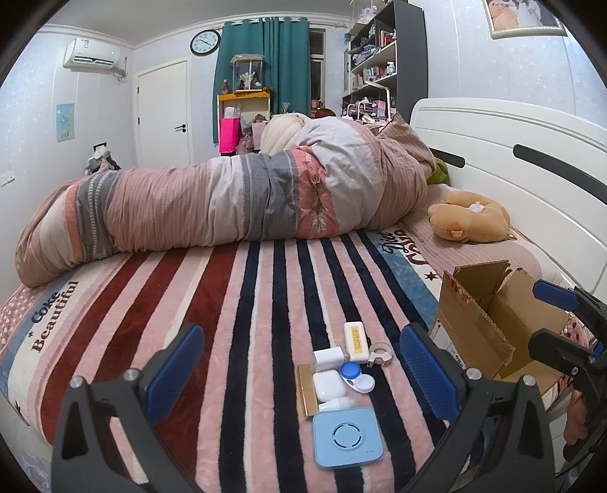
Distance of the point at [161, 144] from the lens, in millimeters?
2525 mm.

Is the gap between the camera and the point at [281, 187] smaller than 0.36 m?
No.

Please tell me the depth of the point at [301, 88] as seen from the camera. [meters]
2.310 m.

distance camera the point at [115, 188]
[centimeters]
48.1 cm.

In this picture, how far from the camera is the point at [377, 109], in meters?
1.758 m.

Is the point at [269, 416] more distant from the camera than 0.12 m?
Yes.

